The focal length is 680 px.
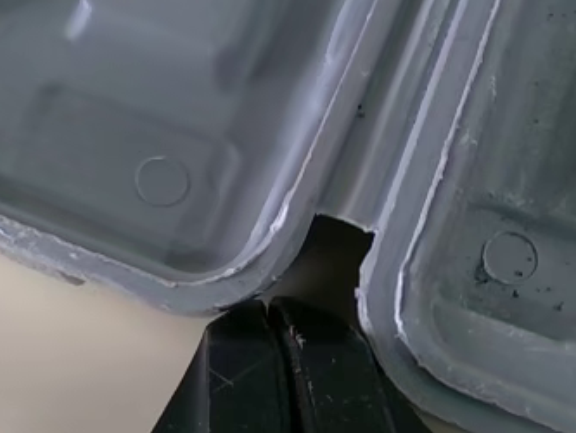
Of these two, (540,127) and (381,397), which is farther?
(540,127)

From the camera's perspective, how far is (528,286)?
0.097 meters

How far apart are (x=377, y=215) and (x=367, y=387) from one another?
0.022 meters

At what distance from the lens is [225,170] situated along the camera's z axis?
100mm

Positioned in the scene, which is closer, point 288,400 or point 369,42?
point 288,400

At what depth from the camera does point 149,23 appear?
104 millimetres

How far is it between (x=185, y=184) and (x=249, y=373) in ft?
0.121

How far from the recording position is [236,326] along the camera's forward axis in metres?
0.082

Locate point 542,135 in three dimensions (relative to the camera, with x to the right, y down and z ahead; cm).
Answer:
(3.6, -1.1, 10.3)

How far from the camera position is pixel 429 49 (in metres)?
0.092

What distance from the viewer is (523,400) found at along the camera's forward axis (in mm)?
80

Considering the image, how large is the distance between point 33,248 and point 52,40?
38 mm

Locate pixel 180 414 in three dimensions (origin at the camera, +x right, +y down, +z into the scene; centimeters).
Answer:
(-1.1, 2.0, 6.8)

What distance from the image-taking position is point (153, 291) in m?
0.082

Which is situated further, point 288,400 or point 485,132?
point 485,132

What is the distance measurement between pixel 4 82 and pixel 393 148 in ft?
0.201

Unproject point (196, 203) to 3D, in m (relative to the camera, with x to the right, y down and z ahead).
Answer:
(-0.013, -0.002, 0.099)

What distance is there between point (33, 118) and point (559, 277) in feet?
0.263

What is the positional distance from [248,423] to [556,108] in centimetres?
6.9

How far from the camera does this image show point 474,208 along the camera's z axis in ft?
0.319

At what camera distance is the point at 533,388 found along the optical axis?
8.1 cm
